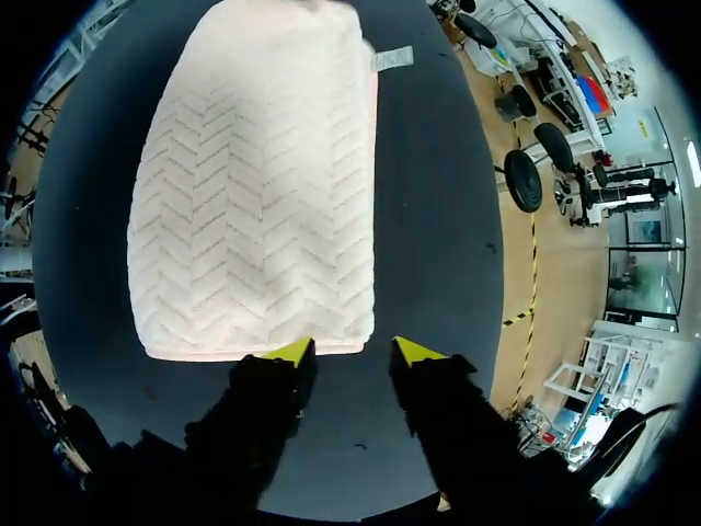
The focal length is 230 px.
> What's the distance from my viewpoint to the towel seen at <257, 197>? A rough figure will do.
16 centimetres
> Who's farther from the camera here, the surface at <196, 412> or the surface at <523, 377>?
the surface at <523, 377>
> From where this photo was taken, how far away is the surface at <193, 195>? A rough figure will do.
15 centimetres
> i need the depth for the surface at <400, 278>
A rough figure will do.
20 centimetres
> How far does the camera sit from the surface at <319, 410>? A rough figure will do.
18 centimetres
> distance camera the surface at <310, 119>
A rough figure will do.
17 centimetres
